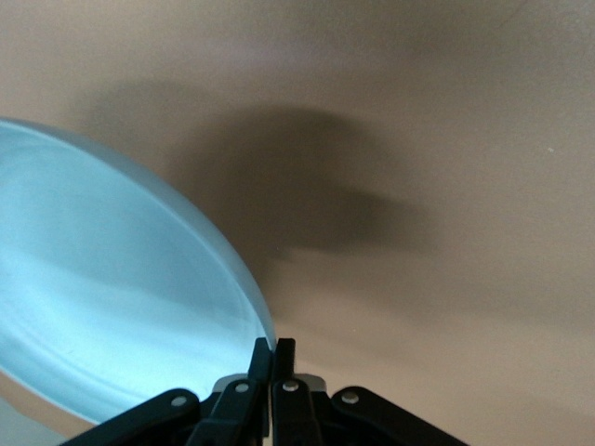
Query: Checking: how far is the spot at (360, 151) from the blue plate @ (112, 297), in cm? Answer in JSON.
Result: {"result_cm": 15.4}
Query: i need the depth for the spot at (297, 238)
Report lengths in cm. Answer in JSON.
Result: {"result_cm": 22.8}
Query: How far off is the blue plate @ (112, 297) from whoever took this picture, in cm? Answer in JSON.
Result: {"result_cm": 19.4}
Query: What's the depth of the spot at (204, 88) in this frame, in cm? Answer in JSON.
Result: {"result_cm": 19.6}
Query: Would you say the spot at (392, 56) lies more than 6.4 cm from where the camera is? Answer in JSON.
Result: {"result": true}
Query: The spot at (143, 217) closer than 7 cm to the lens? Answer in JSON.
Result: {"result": false}
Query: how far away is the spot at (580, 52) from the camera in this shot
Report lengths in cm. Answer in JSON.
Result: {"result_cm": 13.2}
